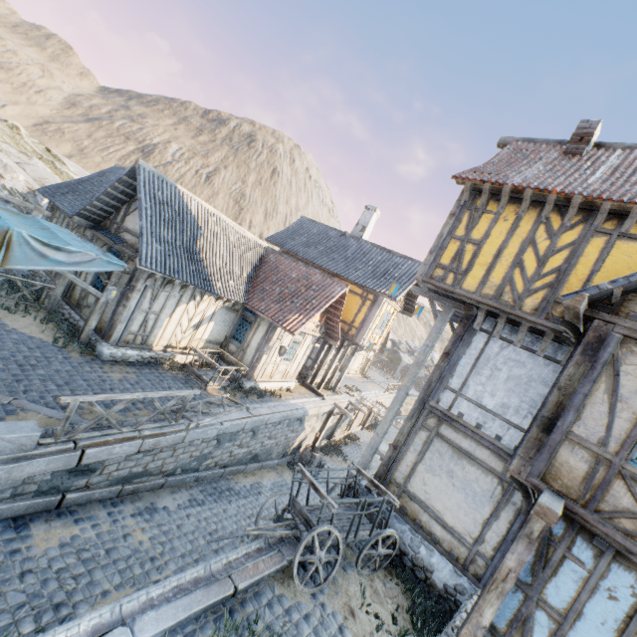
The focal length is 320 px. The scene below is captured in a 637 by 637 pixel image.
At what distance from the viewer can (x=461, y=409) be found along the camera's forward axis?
835 cm

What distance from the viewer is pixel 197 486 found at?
10438 mm

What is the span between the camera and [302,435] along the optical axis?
1714 centimetres

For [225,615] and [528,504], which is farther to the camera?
[528,504]

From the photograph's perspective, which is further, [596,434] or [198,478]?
[198,478]

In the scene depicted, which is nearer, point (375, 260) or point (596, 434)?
point (596, 434)

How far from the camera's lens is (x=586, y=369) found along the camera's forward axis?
211 inches

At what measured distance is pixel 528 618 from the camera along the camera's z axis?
5.07 m

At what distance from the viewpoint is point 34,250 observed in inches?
332

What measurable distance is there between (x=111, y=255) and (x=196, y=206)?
3.73 metres

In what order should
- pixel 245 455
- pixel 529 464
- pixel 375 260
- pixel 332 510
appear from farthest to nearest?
1. pixel 375 260
2. pixel 245 455
3. pixel 332 510
4. pixel 529 464

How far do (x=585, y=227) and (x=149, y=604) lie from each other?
1095 centimetres

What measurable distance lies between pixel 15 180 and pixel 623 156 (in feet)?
94.1

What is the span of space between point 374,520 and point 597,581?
3832 millimetres

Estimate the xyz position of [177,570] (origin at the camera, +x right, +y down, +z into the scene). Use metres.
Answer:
(-3.13, 5.60, 7.07)

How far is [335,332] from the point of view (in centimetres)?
1730

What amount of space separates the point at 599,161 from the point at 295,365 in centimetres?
1408

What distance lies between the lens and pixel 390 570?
25.8ft

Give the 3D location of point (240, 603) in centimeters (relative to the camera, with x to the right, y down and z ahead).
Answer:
(-130, 475, 530)

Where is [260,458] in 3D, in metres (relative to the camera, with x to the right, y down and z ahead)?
(-2.59, 6.21, 14.15)

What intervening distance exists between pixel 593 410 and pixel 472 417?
10.6 feet

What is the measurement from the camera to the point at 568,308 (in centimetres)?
542

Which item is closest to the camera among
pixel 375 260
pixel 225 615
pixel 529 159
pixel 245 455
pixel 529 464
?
pixel 225 615
